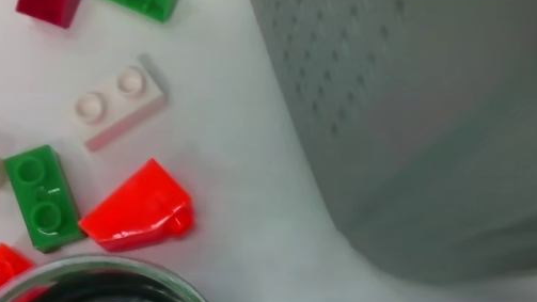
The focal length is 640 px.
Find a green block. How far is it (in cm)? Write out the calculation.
Position in the image: (34, 170)
Edges: (27, 152), (61, 245)
Size in the image = sqrt((61 - 27)^2 + (245 - 152)^2) = 99 px
True size ≈ 3.3 cm
Distance from the camera = focal length * true size / size in the image = 640 * 3.3 / 99 = 21.3 cm
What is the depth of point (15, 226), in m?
0.215
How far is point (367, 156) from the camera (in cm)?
14.3
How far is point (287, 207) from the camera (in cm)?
22.5
